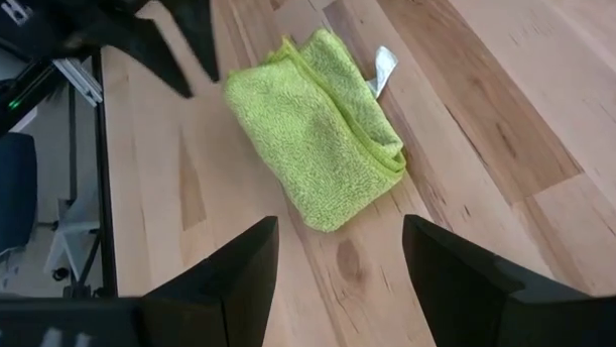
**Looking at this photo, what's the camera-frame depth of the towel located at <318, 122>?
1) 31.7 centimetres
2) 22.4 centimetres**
2) 22.4 centimetres

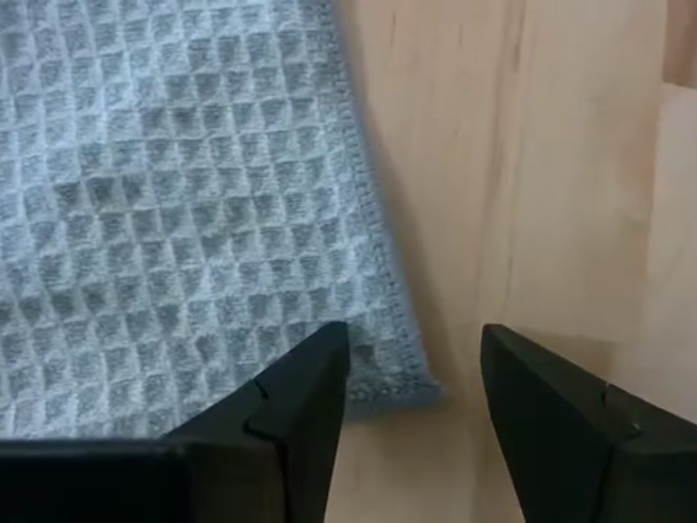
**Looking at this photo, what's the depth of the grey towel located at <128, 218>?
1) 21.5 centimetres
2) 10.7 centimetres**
2) 10.7 centimetres

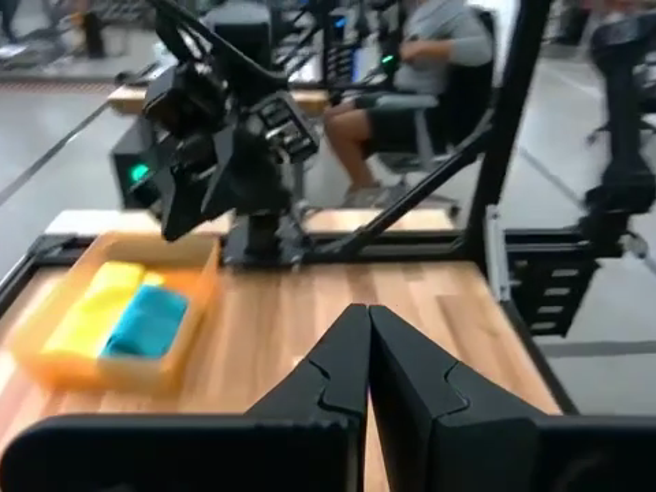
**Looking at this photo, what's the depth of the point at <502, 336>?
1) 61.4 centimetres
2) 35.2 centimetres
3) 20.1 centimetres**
1) 61.4 centimetres

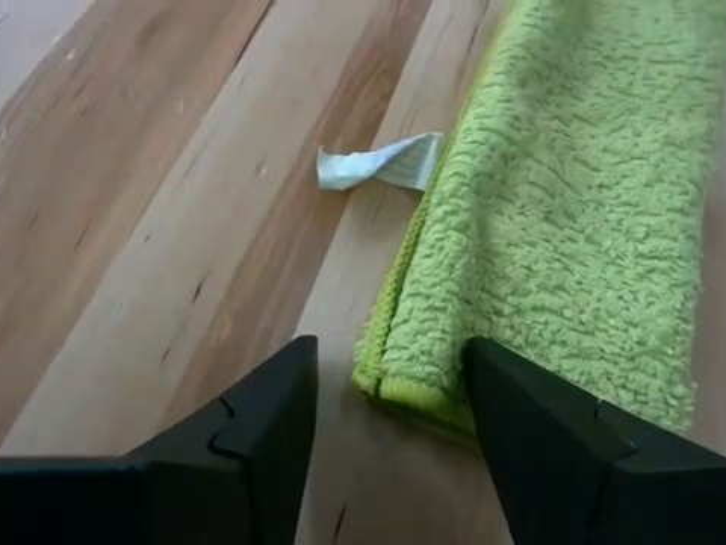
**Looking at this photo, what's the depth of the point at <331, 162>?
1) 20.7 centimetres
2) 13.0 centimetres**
2) 13.0 centimetres

